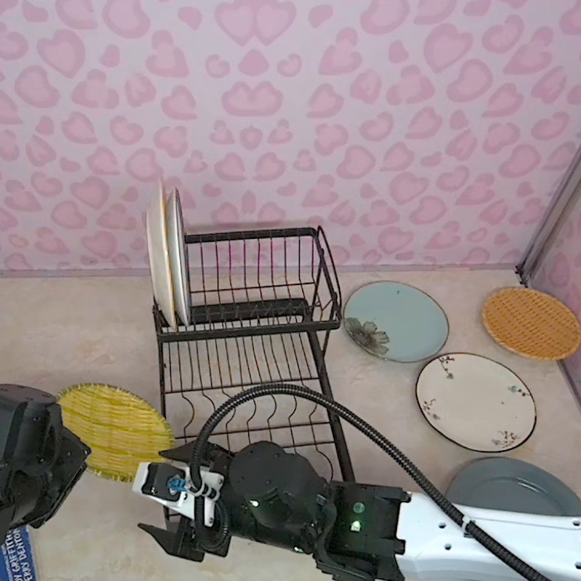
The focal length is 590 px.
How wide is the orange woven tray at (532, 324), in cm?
18.3
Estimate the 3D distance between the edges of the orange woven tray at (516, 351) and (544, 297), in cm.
14.6
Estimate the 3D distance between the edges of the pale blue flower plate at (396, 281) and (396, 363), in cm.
19.2
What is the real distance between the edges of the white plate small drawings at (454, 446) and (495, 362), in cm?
19.5
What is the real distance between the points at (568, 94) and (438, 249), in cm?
36.2
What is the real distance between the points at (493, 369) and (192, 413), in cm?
55.1
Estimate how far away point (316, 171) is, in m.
1.08
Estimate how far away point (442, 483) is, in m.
0.93
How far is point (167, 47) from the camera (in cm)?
91.9
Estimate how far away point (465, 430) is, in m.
0.97
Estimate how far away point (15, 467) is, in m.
0.51
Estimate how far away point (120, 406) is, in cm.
83.0
